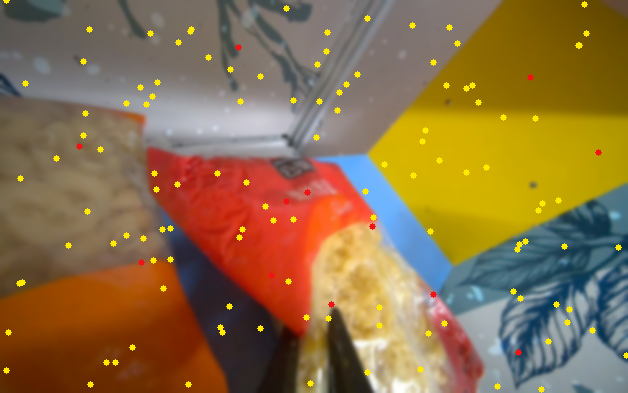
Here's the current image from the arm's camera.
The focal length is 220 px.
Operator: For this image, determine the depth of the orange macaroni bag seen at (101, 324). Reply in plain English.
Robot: I'd estimate 0.069 metres.
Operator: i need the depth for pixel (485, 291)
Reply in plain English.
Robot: Maybe 0.395 metres.
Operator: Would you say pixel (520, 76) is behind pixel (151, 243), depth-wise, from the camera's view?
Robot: yes
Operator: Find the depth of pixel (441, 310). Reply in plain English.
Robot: Pixel (441, 310) sits about 0.166 metres away.
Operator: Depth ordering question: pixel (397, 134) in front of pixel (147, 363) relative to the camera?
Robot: no
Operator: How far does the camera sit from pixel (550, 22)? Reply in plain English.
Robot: It's roughly 0.214 metres from the lens.
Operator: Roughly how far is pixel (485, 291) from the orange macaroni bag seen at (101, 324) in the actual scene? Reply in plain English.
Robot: That's roughly 0.515 metres.
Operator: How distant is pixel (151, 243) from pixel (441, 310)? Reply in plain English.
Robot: My estimate is 0.191 metres.
